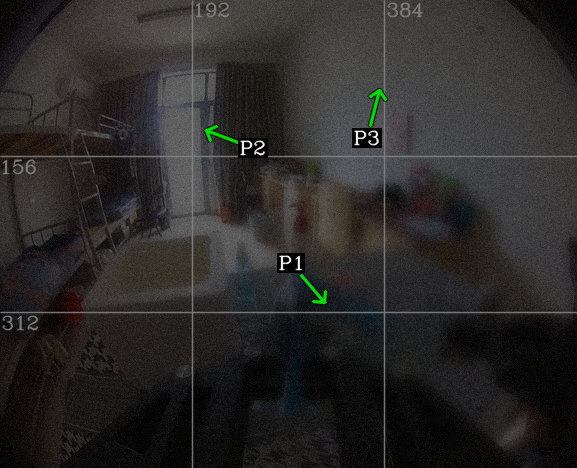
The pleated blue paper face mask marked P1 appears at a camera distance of 13 cm.
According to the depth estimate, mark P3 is 133 cm from the camera.
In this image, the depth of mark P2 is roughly 315 cm.
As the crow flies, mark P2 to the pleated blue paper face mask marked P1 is 392 cm.
